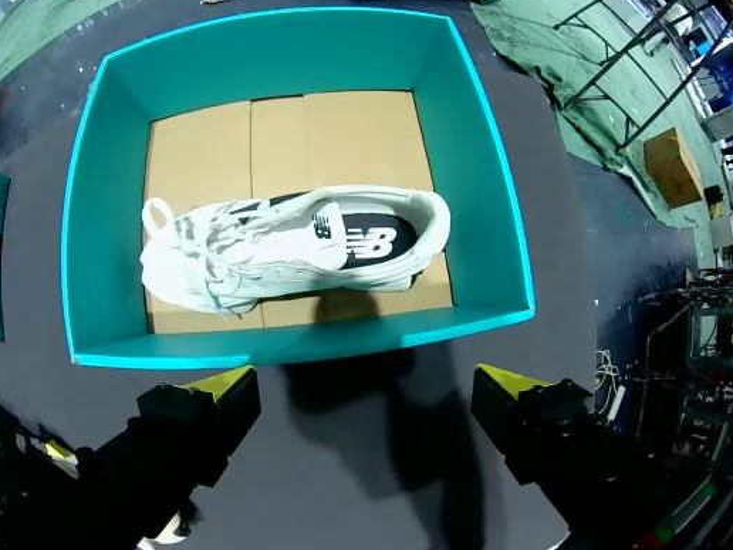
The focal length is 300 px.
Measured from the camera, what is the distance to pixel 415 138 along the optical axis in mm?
344

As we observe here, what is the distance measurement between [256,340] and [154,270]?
127 millimetres

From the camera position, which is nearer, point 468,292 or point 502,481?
point 468,292

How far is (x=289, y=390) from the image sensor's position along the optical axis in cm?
30.3

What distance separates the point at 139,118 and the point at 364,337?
14.40 inches

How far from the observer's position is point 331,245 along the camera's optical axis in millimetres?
229

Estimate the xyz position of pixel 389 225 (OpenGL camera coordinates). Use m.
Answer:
(0.022, 0.047, -0.279)

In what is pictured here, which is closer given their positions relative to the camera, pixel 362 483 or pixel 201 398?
pixel 201 398

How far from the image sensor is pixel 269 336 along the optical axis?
0.240 metres

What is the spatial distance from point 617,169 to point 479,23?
1333mm

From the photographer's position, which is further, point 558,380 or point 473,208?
point 558,380

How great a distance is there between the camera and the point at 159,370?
0.279 metres

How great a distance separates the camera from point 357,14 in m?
0.207

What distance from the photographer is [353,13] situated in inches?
8.07

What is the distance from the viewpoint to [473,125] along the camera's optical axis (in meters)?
0.234

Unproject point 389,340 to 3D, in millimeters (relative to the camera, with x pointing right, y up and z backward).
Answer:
(15, -41, -185)

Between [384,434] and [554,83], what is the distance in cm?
202.1

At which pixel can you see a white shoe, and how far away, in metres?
[290,249], 0.225 metres
